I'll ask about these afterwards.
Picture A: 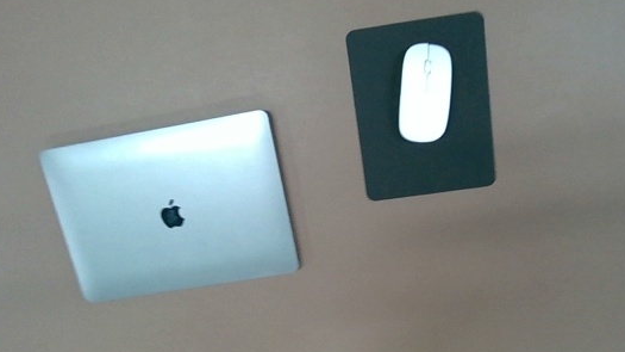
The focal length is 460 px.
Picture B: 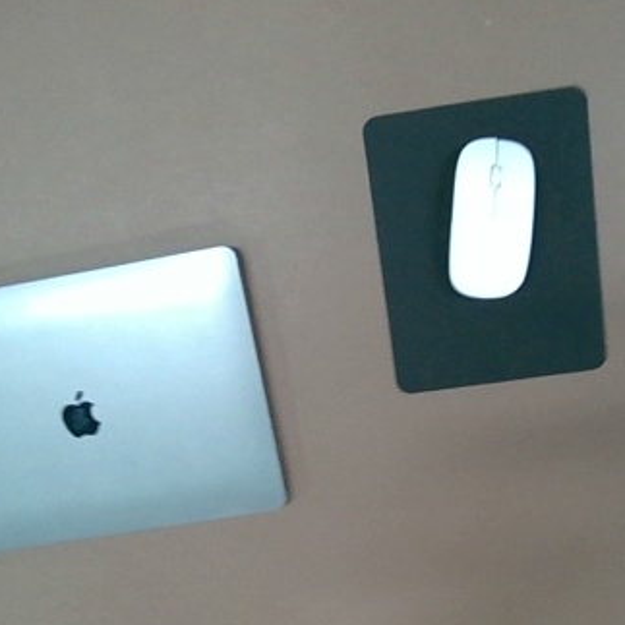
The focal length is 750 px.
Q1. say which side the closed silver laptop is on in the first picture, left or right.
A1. left

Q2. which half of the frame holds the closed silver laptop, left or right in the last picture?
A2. left

